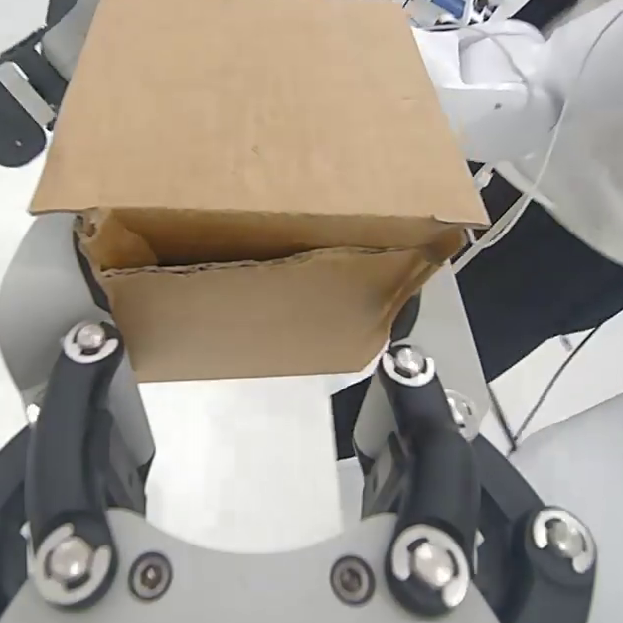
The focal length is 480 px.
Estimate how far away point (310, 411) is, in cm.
48.4
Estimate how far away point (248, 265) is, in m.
0.098
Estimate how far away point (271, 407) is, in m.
0.469
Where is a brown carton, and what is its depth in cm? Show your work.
Location: (260, 165)
Edge pixels: (41, 179), (477, 195)
Apparent span = √((477 - 41)² + (195 - 179)²) = 436 px
Physical span ≈ 8.5 cm
Depth = focal length · physical span / apparent span = 480 · 8.5 / 436 = 9.4 cm
